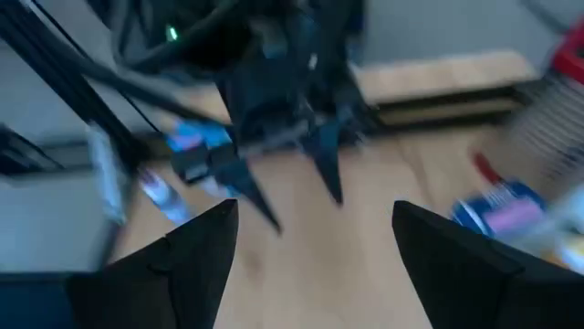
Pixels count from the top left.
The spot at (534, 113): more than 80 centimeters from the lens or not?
Nope
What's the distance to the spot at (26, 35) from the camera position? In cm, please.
36.0 centimeters
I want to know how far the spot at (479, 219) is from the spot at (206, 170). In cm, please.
26.2 centimeters
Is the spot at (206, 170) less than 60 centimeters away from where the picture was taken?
Yep
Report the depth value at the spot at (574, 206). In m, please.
0.323 meters
